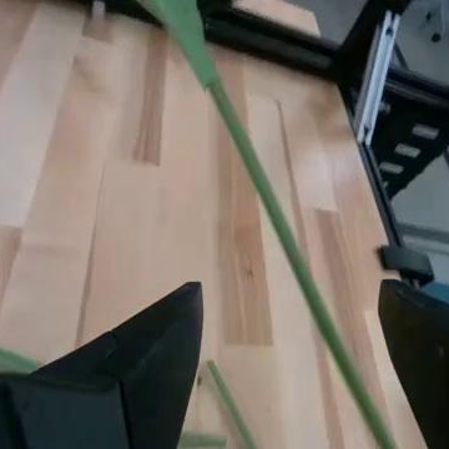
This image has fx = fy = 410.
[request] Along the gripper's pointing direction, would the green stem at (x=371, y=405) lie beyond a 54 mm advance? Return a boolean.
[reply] True
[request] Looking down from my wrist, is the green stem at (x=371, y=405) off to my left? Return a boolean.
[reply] False
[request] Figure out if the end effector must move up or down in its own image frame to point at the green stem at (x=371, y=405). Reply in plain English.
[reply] Judging by the wrist camera, the tool tip reaches alignment with the green stem at (x=371, y=405) by moving down.
